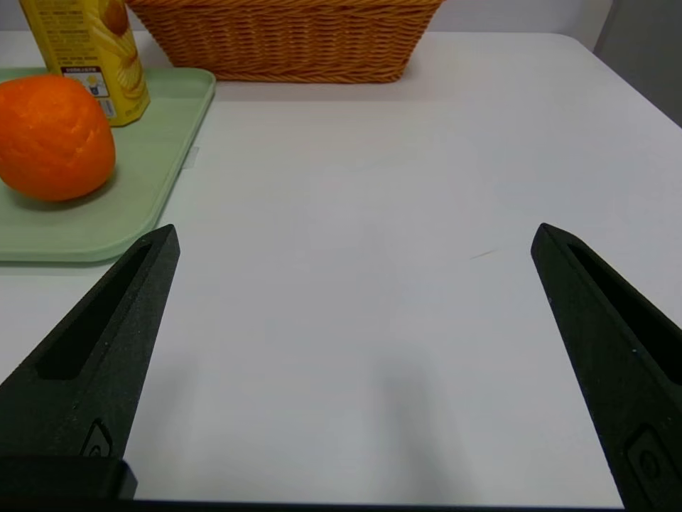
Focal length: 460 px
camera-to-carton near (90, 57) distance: 32.8 cm
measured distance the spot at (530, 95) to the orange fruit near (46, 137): 39.0 cm
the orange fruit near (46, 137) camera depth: 24.7 cm
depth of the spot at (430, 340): 22.3 cm
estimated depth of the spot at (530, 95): 42.9 cm
